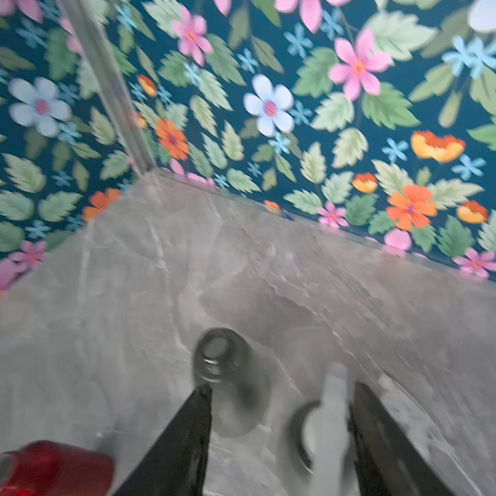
Projected onto the approach axis, the distance from the fingertips to the small red bottle located at (47, 468) comes to 0.062 metres.
Relative to the gripper, the small red bottle located at (47, 468) is on the left.
In the tool frame, the up-or-down offset from the tool line to the small red bottle located at (47, 468) is 0.168 metres down.
